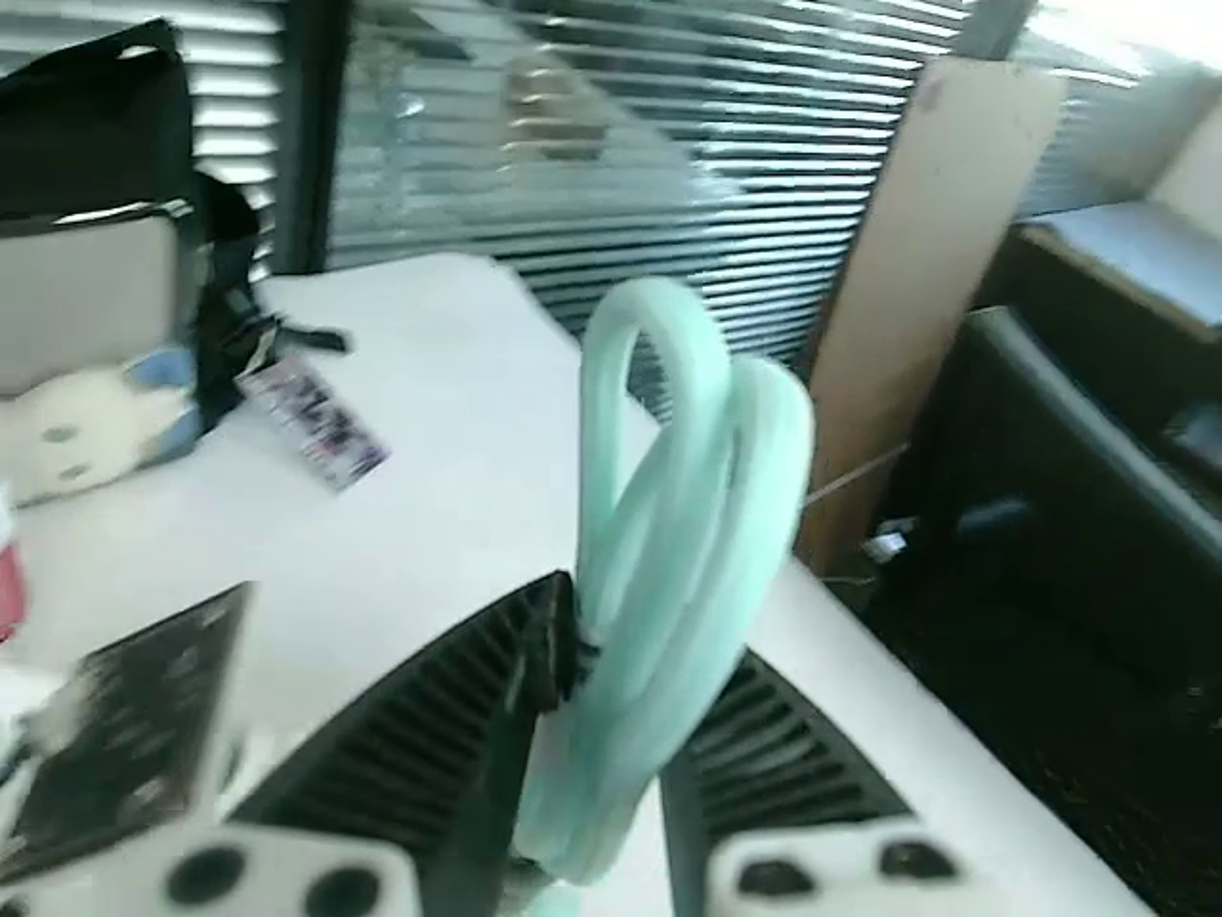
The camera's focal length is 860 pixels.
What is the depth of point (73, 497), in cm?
50.0
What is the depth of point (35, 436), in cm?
45.2
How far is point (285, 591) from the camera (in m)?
0.496
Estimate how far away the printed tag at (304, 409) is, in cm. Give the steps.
Real span ≈ 9.4 cm
Opposite edges: (266, 369), (365, 473)
Span in the image = √((365 − 266)² + (473 − 369)²) = 144 px
Distance = focal length × real span ÷ span in the image = 860 × 9.4 ÷ 144 = 56.1 cm
